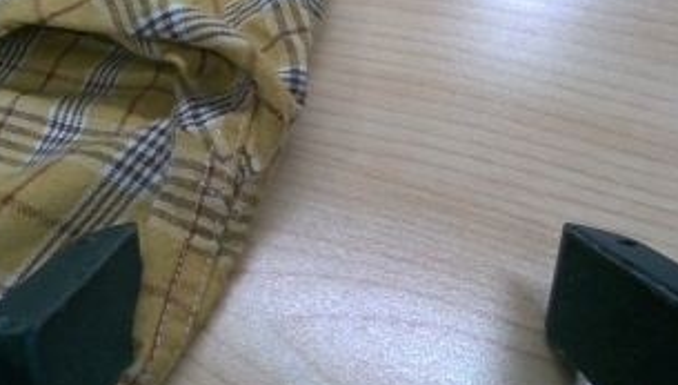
1. I'd like to know which is nearer the camera: the surface at (192, 90) or the surface at (465, 105).
the surface at (192, 90)
2. How much distance separates the camera from the surface at (545, 107)?
139mm
3. Tell me how far it is between the surface at (545, 107) and the surface at (165, 330).
114mm
4. Give me the depth of the surface at (445, 319).
113mm
5. The surface at (305, 317) — depth?
112mm
6. Out of the surface at (165, 330) and the surface at (345, 74), which one is the farther away?
the surface at (345, 74)
7. What distance separates the surface at (192, 90) from the surface at (305, 317)?
57mm
8. How far from the surface at (345, 74) is the surface at (465, 105)?
35mm
